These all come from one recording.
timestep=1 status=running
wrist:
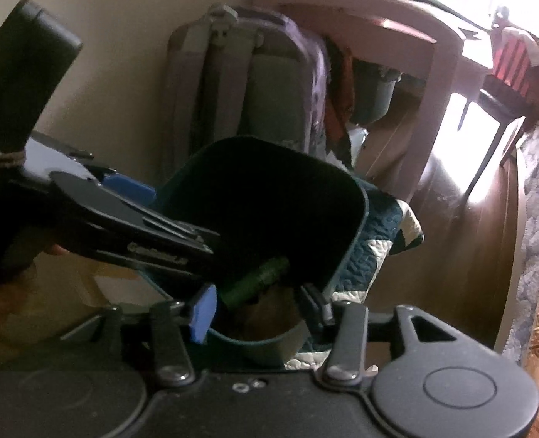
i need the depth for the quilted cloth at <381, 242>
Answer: 23.5 inches
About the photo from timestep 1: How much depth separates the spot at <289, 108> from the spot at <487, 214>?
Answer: 25.2 inches
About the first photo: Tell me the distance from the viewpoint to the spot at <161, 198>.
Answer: 13.2 inches
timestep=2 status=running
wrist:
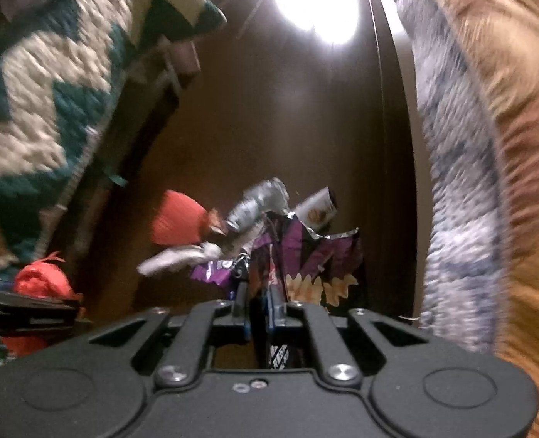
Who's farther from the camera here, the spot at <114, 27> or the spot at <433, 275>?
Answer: The spot at <114, 27>
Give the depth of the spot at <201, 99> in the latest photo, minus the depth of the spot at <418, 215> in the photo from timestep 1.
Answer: -17.5 inches
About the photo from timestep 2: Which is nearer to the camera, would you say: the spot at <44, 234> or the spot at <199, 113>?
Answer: The spot at <44, 234>
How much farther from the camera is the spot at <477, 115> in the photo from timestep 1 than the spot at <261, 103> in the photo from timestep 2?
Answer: 28.4 inches
